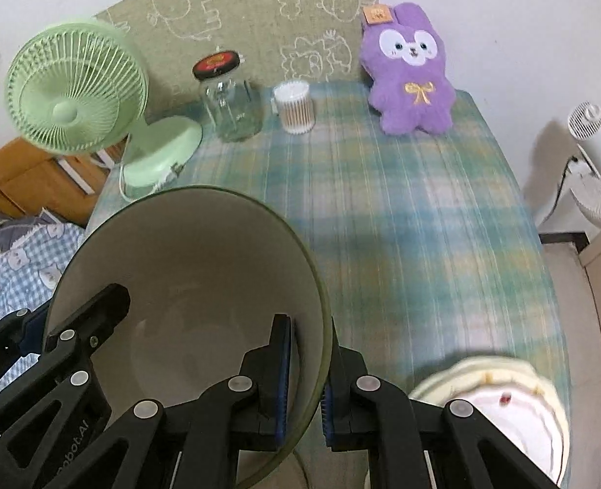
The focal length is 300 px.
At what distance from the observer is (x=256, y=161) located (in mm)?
441

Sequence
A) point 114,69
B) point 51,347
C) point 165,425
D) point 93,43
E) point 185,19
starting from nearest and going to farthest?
point 165,425 < point 51,347 < point 93,43 < point 114,69 < point 185,19

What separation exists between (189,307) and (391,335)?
21.5cm

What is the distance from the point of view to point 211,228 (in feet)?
0.444

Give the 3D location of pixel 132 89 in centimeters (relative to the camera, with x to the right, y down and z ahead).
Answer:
(-20.9, -19.4, 29.8)

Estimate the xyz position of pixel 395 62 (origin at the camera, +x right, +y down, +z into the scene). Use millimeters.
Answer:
(135, -260, 360)

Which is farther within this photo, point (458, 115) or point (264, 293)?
point (458, 115)

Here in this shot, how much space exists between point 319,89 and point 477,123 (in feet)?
0.951

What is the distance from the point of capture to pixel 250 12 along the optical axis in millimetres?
384

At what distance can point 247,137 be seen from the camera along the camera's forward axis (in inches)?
18.42

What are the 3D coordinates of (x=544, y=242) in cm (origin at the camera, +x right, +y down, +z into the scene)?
(105.8, -1.2, 99.5)

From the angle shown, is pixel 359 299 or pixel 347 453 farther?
pixel 359 299

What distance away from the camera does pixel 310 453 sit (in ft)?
0.794

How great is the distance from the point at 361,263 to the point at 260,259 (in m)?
0.223

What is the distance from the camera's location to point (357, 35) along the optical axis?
418 mm

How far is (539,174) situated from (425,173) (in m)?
0.601

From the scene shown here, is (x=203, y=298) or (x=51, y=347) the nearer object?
(x=51, y=347)

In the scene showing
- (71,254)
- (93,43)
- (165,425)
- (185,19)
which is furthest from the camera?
(71,254)

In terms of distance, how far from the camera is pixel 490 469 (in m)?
0.047

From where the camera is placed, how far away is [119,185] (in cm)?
45.6

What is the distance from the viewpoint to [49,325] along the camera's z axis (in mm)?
100

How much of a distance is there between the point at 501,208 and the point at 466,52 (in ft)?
1.033

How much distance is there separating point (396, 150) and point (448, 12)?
28.2 cm
